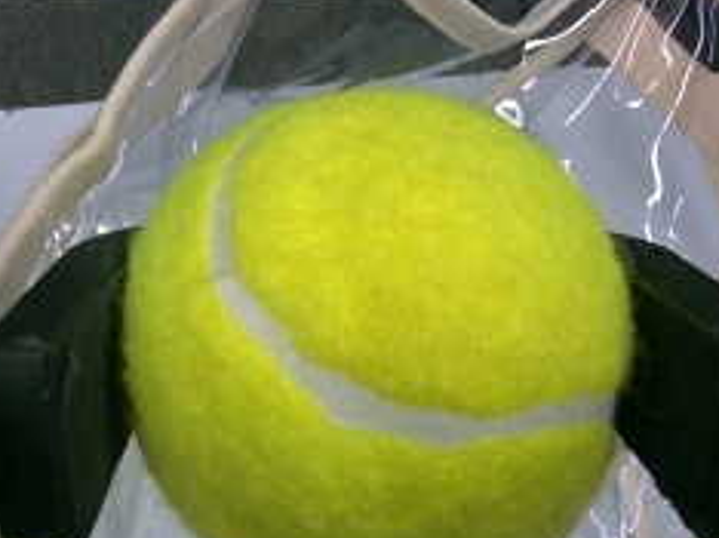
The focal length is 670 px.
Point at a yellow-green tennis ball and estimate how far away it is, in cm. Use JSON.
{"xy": [376, 342], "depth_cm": 6.6}
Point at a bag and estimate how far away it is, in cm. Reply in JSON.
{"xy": [692, 99], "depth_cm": 28.5}
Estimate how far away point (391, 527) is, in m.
0.067
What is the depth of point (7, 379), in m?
0.066
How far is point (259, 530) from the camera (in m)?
0.071
